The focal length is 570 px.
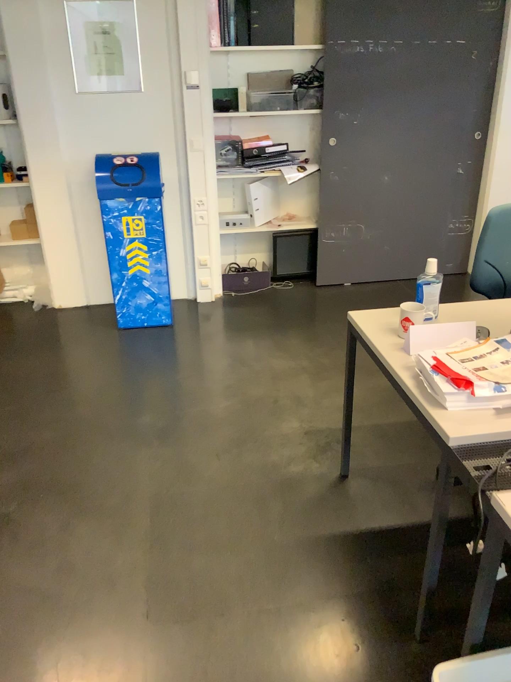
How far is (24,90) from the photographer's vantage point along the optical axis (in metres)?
3.55

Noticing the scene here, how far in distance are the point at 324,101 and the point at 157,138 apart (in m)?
1.16

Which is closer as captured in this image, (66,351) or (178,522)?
(178,522)

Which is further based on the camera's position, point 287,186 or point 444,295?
point 287,186

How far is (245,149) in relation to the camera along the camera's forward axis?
4.05 meters

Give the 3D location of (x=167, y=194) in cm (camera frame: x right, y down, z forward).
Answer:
(-59, -95, 386)

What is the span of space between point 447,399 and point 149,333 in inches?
100

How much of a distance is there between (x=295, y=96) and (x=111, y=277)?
71.1 inches

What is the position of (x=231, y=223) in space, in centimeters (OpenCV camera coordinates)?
(-18, -84, 435)

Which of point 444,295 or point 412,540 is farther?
point 444,295

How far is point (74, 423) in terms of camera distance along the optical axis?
2736 mm

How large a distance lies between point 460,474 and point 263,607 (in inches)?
32.3

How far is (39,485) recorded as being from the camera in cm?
233

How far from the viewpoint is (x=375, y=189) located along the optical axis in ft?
13.6

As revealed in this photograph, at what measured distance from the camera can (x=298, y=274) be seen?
457cm

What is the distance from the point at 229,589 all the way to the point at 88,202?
111 inches

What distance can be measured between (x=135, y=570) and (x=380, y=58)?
11.3ft

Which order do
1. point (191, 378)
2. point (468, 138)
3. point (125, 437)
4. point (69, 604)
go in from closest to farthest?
point (69, 604)
point (125, 437)
point (191, 378)
point (468, 138)

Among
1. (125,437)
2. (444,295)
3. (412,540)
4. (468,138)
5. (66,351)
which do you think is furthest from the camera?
(468,138)

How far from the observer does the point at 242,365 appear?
327cm

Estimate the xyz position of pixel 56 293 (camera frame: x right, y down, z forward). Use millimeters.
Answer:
(-1422, -290, 4059)

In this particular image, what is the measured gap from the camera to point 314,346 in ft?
11.3

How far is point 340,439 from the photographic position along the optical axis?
2264mm
